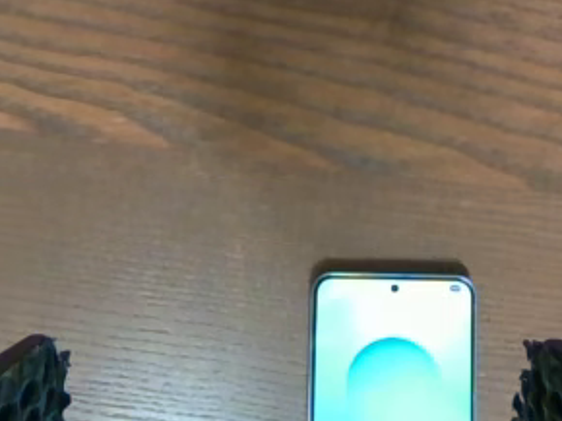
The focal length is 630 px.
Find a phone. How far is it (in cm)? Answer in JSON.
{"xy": [392, 385], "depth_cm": 26.2}
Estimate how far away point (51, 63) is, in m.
0.28
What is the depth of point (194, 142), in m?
0.28
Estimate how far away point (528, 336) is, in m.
0.28
